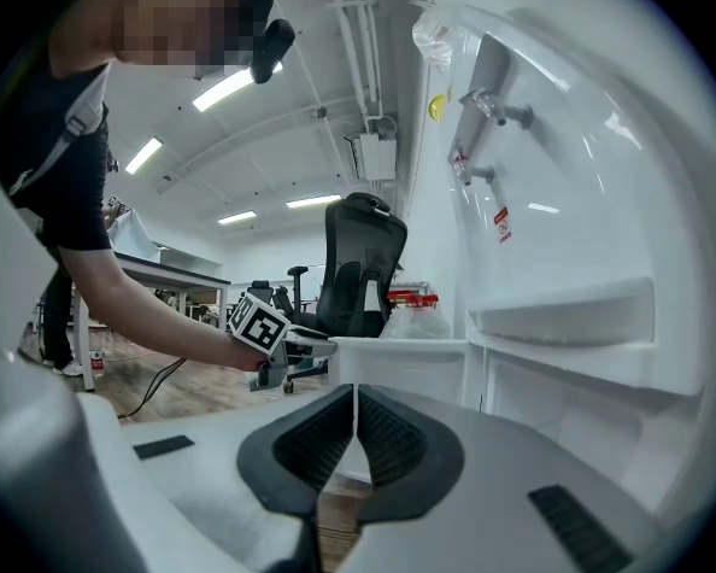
### Need the closer of the surface at (314,237) and the surface at (264,339) to the camera.
The surface at (264,339)

### How far does the surface at (377,193) sit from the surface at (264,339) (metres)?
4.22 m

### Estimate depth: the surface at (427,360). Give it in metres.
0.28 m

### Which object, the surface at (307,212) or the surface at (303,140), has more distance to the camera?
The surface at (307,212)

### What's the range from the camera to the surface at (377,193) (metres)?
3.83 m

### Are the camera and the surface at (399,155) separated by more than 2 m? Answer yes or no.
Yes

### What's the straight distance from the surface at (307,212) over to the surface at (399,155) (metres)?
2.92 m

